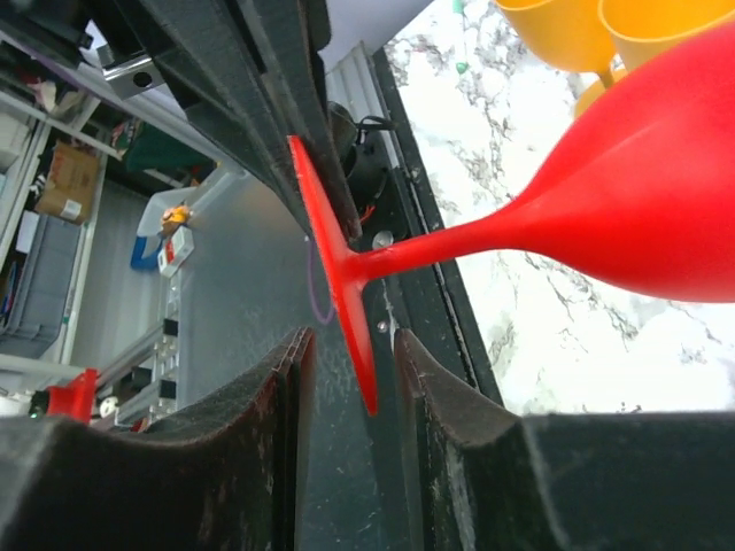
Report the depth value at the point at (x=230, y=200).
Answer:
83.4 centimetres
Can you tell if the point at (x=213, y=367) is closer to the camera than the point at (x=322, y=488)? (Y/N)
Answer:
N
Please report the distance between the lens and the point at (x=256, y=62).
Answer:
11.3 centimetres
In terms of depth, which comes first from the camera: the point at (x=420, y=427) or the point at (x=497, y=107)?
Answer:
the point at (x=420, y=427)
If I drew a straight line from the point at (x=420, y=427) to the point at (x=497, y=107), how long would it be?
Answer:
49.0 centimetres
